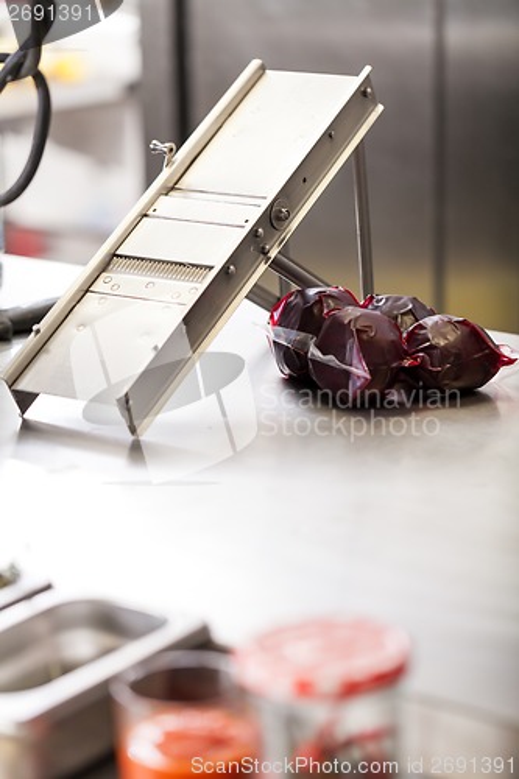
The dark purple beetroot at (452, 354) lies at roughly 148.2 centimeters from the camera.
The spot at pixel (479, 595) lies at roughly 117.3 centimeters from the camera.
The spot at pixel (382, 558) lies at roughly 122.5 centimeters from the camera.
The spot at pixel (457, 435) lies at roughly 143.0 centimeters from the camera.
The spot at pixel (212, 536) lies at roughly 126.4 centimeters from the camera.
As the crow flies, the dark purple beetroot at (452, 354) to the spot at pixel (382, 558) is 29.4 centimeters.
